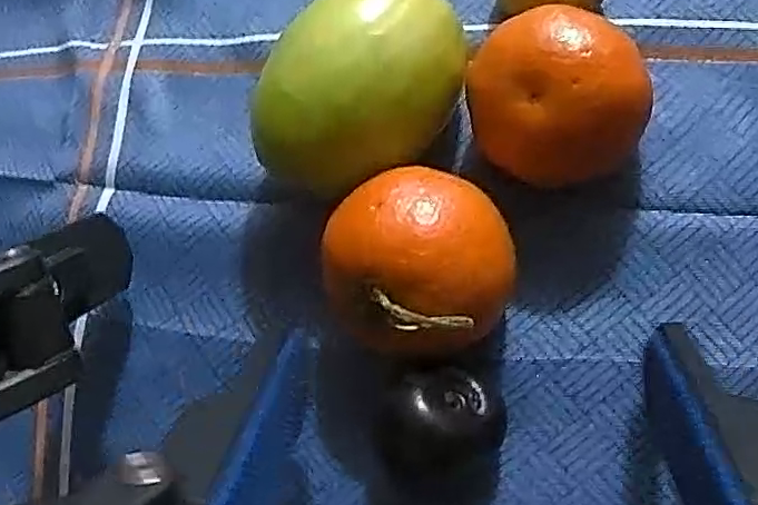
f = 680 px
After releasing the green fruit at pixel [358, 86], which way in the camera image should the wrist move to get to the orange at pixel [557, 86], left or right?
right
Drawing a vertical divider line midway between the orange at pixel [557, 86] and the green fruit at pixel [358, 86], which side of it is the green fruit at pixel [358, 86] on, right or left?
left
